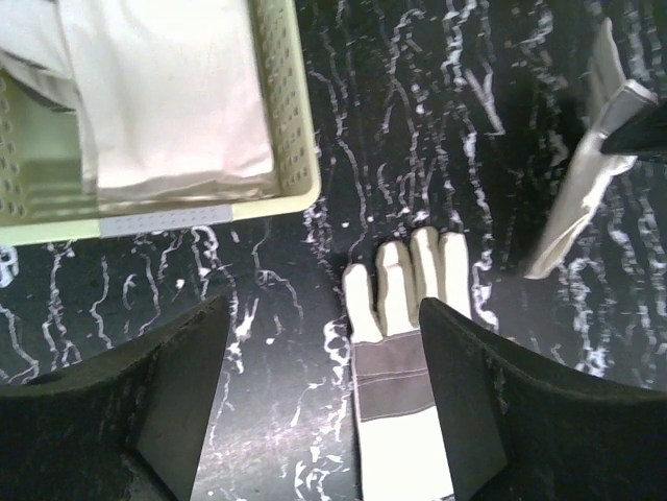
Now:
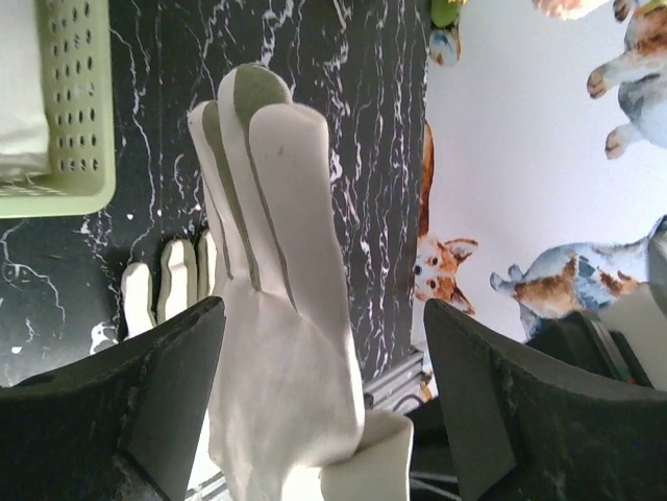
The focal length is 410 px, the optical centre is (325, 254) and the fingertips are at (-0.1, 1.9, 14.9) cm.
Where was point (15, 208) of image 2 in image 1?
[252, 209]
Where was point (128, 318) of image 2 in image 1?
[351, 316]
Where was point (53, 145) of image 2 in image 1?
[279, 170]
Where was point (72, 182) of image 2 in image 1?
[292, 191]
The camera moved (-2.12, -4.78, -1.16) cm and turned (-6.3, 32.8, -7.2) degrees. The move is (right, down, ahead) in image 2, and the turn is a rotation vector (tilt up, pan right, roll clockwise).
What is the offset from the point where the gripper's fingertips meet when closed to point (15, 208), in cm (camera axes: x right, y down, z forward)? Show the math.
In image 1: (252, 209)
Lens distortion: small
Corrected for the turn = (252, 209) rotated by (6.3, -32.8, 7.2) degrees = (-48, 107)
Parallax in y = 107 - 208 = -101 px
Pixels from centre = 107 - 254 = -147 px
Depth = (focal length · move down - pixels from centre · move ahead) / parallax = (410 · (-4.78) - (-147) · (-1.16)) / (-101) = (-1959.8 - 170.52) / (-101) = -2130.32 / (-101) = 21.1 cm
Right of the camera ≈ -16.2 cm
Down from the camera ≈ -2.4 cm
Offset = (right, down, depth) - fingertips = (-16.2, -2.4, 21.1) - (-0.1, 1.9, 14.9) = (-16.1, -4.3, 6.2) cm
If I closed now, would that point be between the fingertips? no
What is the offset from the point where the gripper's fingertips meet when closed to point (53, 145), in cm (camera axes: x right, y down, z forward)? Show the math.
In image 1: (279, 170)
Lens distortion: small
Corrected for the turn = (279, 170) rotated by (6.3, -32.8, 7.2) degrees = (4, 65)
Parallax in y = 65 - 145 = -80 px
Pixels from centre = 65 - 254 = -189 px
Depth = (focal length · move down - pixels from centre · move ahead) / parallax = (410 · (-4.78) - (-189) · (-1.16)) / (-80) = (-1959.8 - 219.24) / (-80) = -2179.04 / (-80) = 27.2 cm
Right of the camera ≈ -18.3 cm
Down from the camera ≈ -7.3 cm
Offset = (right, down, depth) - fingertips = (-18.3, -7.3, 27.2) - (-0.1, 1.9, 14.9) = (-18.2, -9.2, 12.3) cm
If I closed now, would that point be between the fingertips? no
